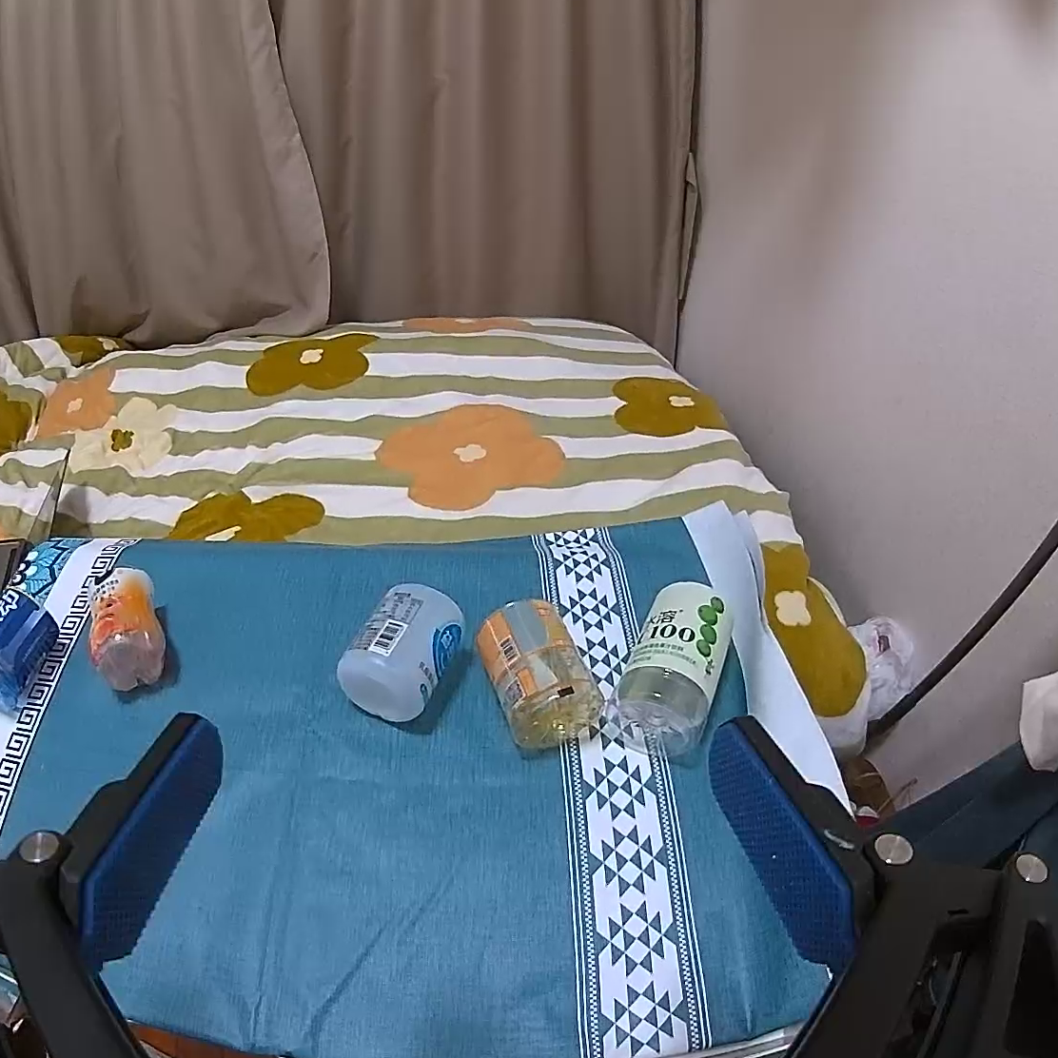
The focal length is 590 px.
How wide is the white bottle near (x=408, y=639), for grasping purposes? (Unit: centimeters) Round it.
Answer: 6 cm
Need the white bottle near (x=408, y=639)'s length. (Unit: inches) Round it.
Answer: 4 in
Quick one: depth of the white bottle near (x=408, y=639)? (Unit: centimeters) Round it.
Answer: 35 cm
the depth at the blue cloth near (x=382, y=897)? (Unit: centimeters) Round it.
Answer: 29 cm
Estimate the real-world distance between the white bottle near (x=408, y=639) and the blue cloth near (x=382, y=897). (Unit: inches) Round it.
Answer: 6 in
